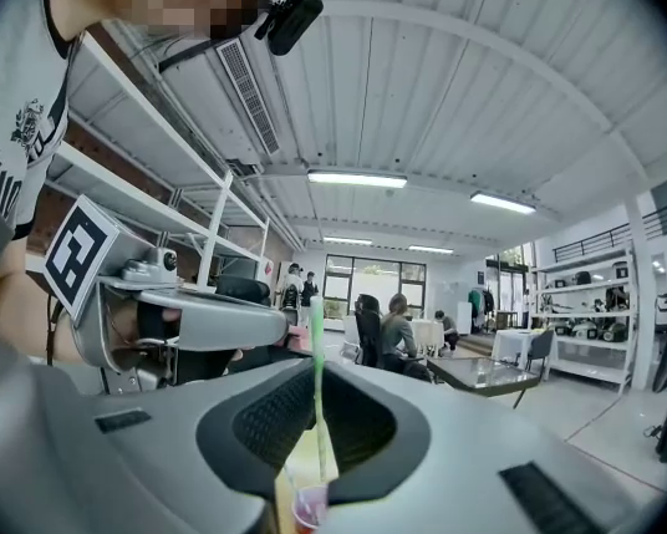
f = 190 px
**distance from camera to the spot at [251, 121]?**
1.34 m

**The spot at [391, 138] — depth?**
1.76 m

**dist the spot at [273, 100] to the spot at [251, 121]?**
0.31 m

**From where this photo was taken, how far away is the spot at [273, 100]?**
1.37 m

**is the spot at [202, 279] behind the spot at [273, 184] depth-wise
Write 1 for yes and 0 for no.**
0

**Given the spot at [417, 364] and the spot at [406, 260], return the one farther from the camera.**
the spot at [406, 260]

